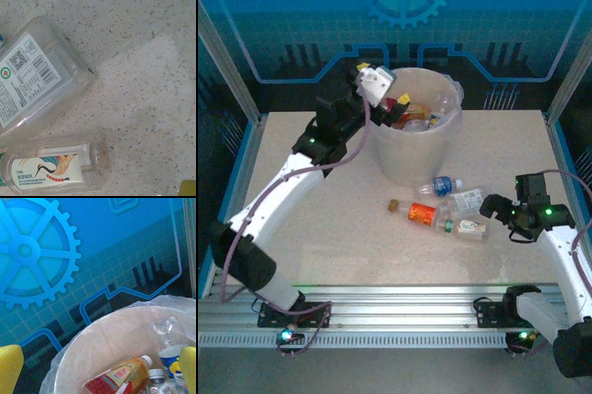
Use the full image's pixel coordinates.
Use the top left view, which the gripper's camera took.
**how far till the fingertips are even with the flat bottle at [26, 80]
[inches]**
Approx. 4.9 inches.

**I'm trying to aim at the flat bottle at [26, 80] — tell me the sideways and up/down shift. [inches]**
About 2.3 inches to the left and 0.8 inches up.

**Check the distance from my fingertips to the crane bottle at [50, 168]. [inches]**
roughly 3.6 inches

